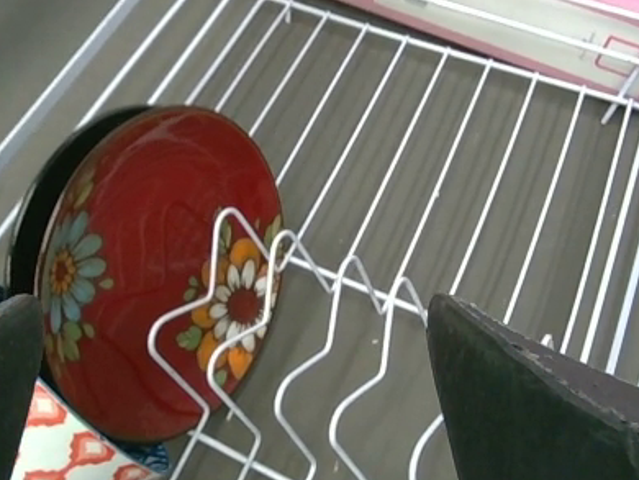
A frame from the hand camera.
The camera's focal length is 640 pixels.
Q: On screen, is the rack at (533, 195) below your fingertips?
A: no
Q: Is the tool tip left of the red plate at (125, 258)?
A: no
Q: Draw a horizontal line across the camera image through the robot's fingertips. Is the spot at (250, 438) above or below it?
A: below
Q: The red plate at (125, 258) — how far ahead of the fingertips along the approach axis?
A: 0.093 metres
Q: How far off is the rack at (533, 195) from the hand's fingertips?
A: 0.309 metres
